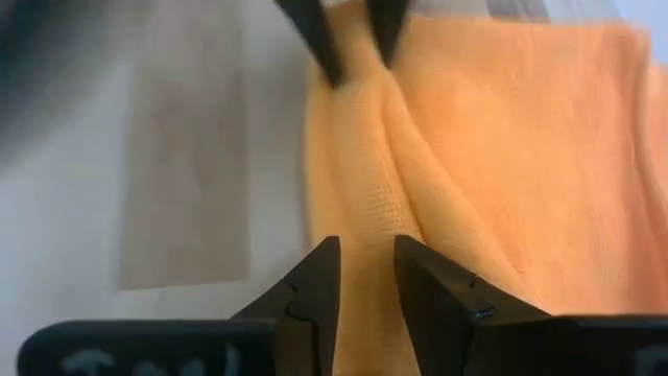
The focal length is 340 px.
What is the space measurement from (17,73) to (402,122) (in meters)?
0.154

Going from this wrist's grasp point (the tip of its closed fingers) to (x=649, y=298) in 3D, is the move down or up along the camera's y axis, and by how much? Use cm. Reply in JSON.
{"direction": "down", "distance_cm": 2.9}

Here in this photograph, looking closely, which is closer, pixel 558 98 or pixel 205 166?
pixel 205 166

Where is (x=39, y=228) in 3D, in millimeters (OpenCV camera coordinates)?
(-104, 13, 117)

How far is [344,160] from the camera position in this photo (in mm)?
132

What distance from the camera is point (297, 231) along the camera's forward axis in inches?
5.17

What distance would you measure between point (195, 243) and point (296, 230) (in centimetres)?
3.7

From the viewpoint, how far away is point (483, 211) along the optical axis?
0.142 metres

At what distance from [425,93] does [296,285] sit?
114 millimetres

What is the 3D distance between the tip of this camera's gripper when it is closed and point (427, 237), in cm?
2.4

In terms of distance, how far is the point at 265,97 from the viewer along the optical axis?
14.6cm

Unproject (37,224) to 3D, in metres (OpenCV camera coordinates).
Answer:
(-0.105, 0.012, 0.118)

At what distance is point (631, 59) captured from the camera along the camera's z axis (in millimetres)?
171

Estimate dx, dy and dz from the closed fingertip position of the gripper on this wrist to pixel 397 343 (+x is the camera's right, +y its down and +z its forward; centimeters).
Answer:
(1.1, 3.4, 0.6)

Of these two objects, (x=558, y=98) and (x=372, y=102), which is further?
(x=558, y=98)

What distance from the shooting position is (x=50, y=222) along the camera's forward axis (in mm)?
119

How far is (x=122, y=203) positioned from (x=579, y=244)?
0.190 meters

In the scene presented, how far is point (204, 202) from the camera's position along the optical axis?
129 mm

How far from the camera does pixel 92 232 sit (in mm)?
120

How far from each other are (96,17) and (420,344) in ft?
0.587

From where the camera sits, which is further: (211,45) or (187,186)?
(211,45)

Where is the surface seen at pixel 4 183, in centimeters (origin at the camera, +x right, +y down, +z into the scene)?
(-11.8, -0.2, 12.0)

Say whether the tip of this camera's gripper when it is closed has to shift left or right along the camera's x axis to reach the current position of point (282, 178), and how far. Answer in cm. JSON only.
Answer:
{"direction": "left", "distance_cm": 3.2}

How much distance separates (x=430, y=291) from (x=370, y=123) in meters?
0.075

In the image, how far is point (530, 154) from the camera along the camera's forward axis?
15.4cm
